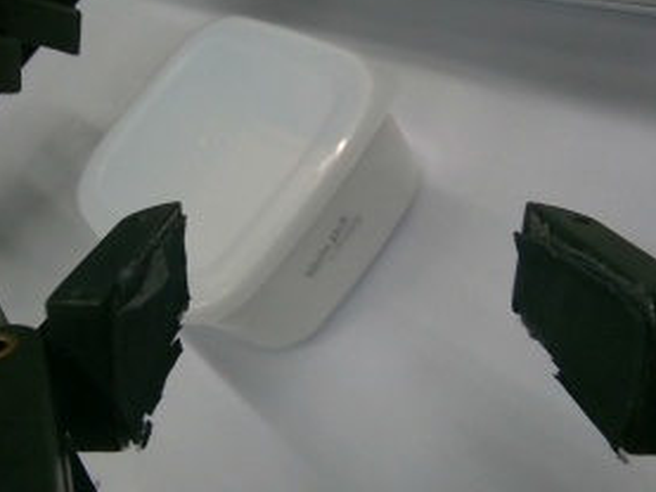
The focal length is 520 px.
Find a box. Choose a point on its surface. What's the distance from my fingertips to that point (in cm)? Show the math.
Where the fingertips would meet: at (347, 237), depth ≈ 11.2 cm
Box: at (249, 166), depth ≈ 18.3 cm
Ahead = object depth - fingertip depth = 18.3 - 11.2 = 7.1 cm
Right of the fingertips ≈ -2.9 cm
Down from the fingertips ≈ -2.1 cm
Distance = √(ahead² + right² + down²) = √(7.1² + (-2.9)² + (-2.1)²) = 8.0 cm
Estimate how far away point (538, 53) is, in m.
0.221
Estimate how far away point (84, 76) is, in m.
0.424
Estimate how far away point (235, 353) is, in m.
0.228
